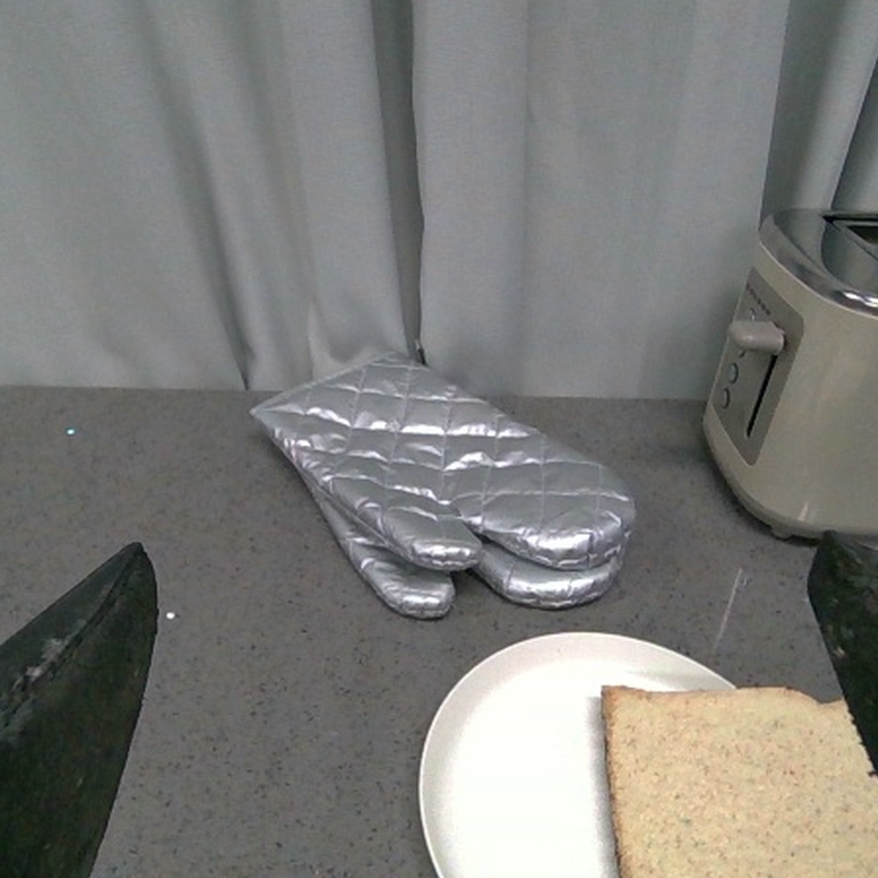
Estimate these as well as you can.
Teleop check — nudging the hand 20 cm forward, would it still be short of the bread at (747, 780)? Answer: no
Does the robot need to move its hand up or down, as its camera sees things, to point at the bread at (747, 780)? Answer: down
In this wrist-cam shot, is the bread at (747, 780) right of the fingers? Answer: yes
